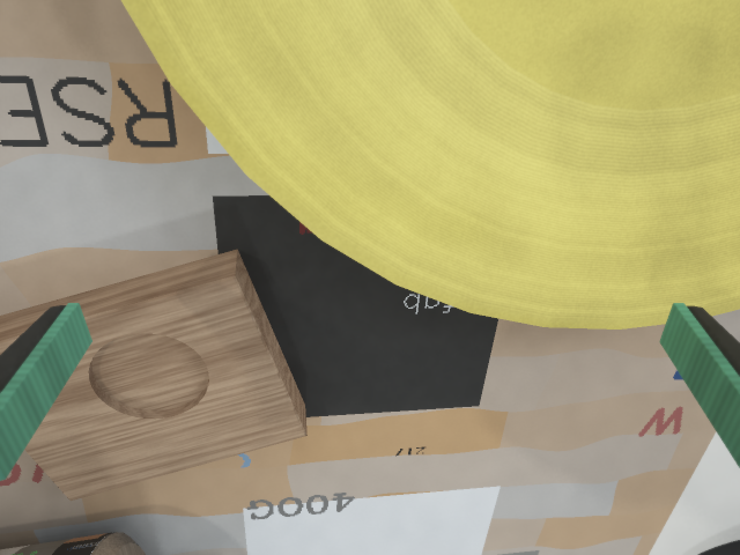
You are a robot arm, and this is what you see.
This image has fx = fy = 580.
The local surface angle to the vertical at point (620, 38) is 90 deg.
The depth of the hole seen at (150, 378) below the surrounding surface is 0.003 m.
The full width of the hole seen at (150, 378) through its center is 0.031 m.
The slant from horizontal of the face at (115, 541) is 61 deg.
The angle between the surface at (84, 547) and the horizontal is 58 deg.
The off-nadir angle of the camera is 34 deg.
